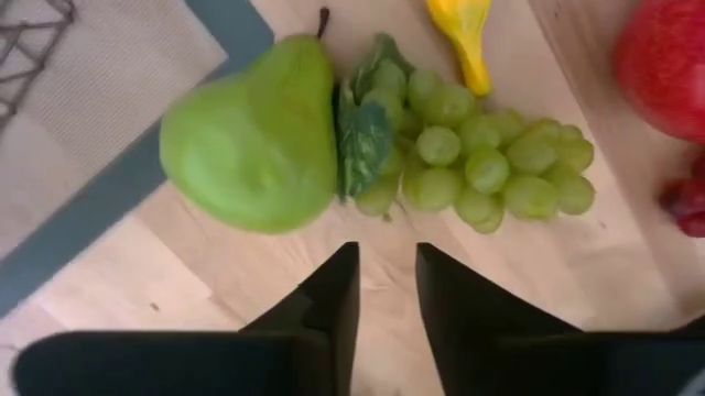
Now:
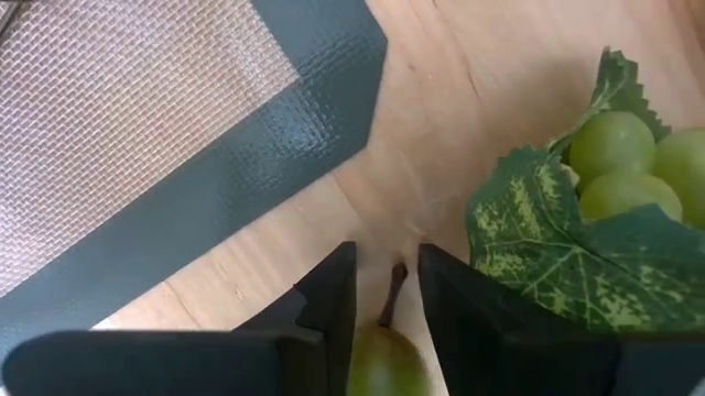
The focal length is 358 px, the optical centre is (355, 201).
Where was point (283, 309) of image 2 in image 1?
on the gripper
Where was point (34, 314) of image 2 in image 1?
[95, 204]
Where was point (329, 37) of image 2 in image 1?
[247, 37]
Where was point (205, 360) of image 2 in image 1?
on the gripper
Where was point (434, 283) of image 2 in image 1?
on the gripper
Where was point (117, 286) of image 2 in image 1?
[143, 183]
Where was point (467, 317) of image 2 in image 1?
on the gripper
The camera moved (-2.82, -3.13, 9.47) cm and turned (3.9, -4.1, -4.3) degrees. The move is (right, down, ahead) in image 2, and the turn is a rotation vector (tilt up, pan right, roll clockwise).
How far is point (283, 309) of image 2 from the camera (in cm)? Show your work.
In image 1: it moves with the camera, so can't triangulate
Depth by eye ~ 6.7 cm
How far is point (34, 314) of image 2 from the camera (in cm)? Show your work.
In image 1: (95, 204)
Lens distortion: small
With the camera's turn undone = (95, 204) rotated by (-3.9, 4.1, 4.3) degrees = (132, 210)
Parallax in y = 210 - 314 = -104 px
Pixels from centre = 210 - 201 = 9 px
Depth = (focal length * move down - pixels from centre * move ahead) / parallax = (358 * (-3.13) - 9 * 9.47) / (-104) = (-1120.54 - 85.23) / (-104) = -1205.77 / (-104) = 11.6 cm
